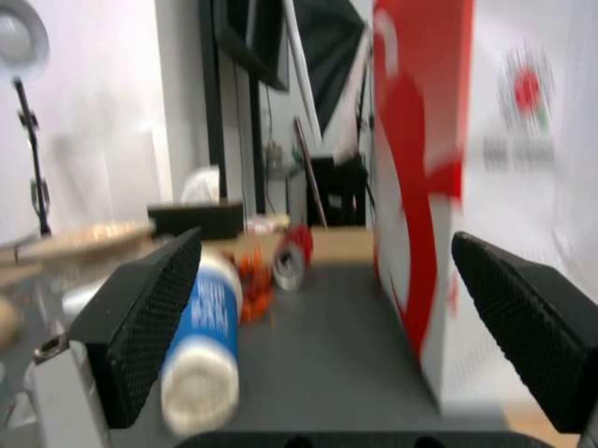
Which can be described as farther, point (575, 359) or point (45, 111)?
point (45, 111)

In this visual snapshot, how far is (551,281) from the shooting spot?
86mm

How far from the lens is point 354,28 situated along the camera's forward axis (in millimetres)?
1173

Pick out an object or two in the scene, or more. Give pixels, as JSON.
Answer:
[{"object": "takeout bag", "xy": [429, 186]}, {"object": "blue paper cup", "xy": [205, 336]}]

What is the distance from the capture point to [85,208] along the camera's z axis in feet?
2.920

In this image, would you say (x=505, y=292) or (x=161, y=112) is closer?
(x=505, y=292)

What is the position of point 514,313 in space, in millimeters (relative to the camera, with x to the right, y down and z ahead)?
(64, 20, 89)

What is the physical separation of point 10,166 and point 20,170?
38mm

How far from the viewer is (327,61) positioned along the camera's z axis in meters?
1.146

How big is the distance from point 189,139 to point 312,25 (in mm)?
569

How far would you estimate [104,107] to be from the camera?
0.831 meters

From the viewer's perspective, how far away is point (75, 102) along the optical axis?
2.793 feet

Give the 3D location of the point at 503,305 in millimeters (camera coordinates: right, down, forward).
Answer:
(64, 19, 94)

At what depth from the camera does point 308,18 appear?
108.2cm

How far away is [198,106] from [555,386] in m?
0.925

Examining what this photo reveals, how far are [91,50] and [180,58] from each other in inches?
10.62

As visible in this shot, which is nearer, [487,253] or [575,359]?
[575,359]

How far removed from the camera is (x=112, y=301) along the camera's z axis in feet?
0.266
